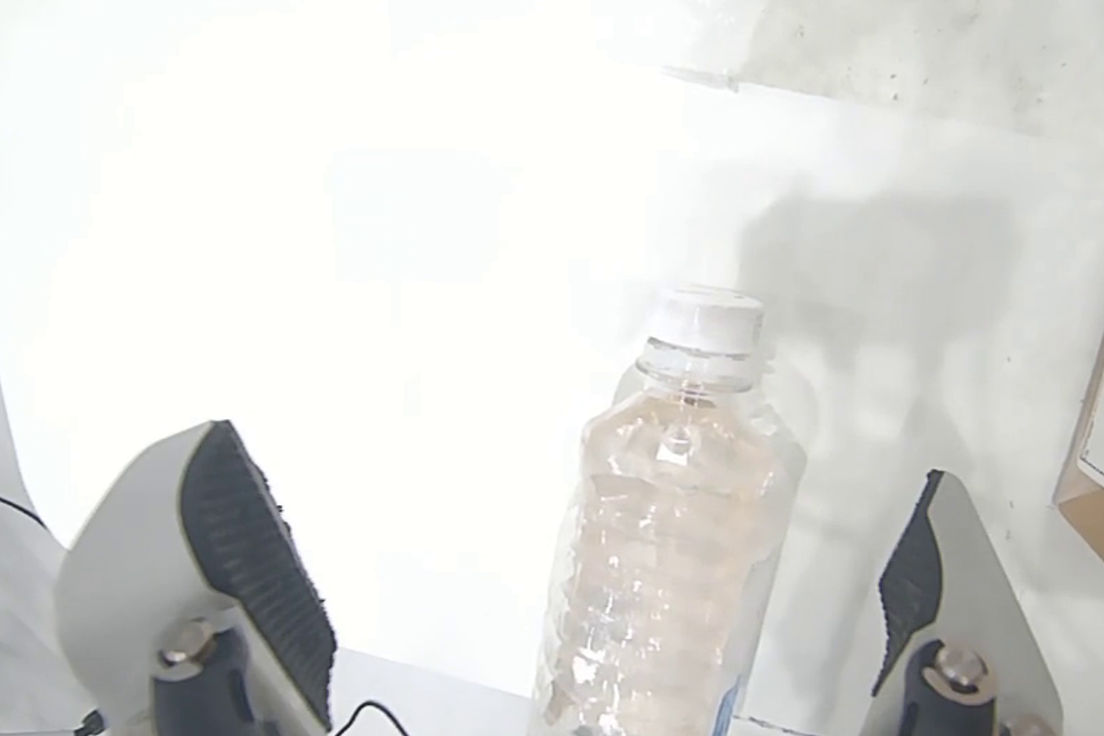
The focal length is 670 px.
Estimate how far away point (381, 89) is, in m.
0.20
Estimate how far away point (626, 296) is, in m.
0.21
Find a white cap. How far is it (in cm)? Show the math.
Pixel: (701, 318)
Edges: (659, 310), (758, 330)
Span in the image = √((758 - 659)² + (330 - 310)²) = 101 px
Physical span ≈ 2.5 cm
Distance from the camera = focal length × physical span / span in the image = 670 × 2.5 / 101 = 16.6 cm
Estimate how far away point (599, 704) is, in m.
0.19
